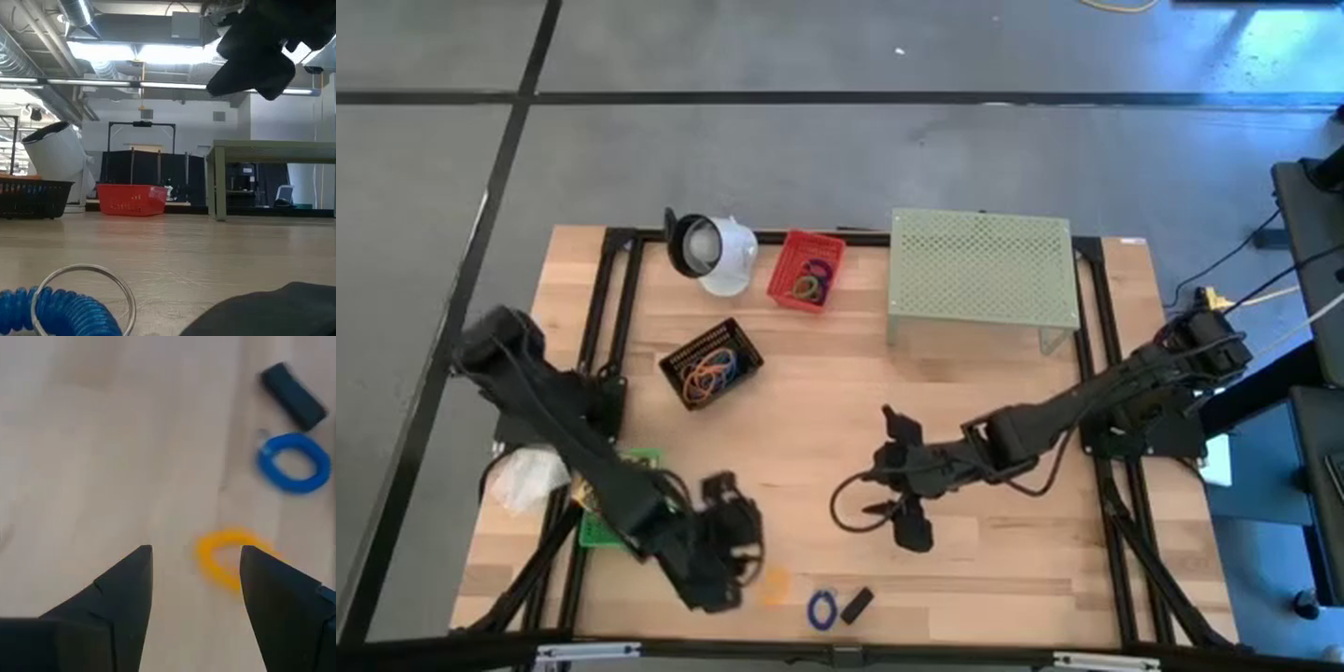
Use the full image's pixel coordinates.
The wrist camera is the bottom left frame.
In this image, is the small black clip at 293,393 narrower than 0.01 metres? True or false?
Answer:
False
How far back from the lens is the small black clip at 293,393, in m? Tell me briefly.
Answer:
The camera sees the small black clip at 293,393 at a depth of 0.234 metres.
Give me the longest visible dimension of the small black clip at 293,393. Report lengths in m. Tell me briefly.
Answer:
Taking its longest dimension, the small black clip at 293,393 measures about 0.058 metres.
